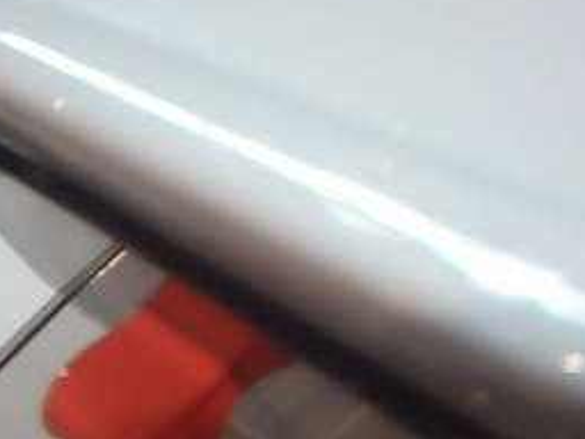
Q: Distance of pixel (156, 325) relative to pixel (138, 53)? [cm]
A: Around 3.0 centimetres
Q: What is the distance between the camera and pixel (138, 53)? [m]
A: Around 0.088 metres
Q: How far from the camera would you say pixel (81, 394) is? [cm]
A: Around 10.2 centimetres
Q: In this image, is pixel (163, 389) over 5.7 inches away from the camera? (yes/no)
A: No
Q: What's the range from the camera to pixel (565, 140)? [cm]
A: Around 6.4 centimetres
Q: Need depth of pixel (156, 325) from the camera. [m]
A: Around 0.105 metres
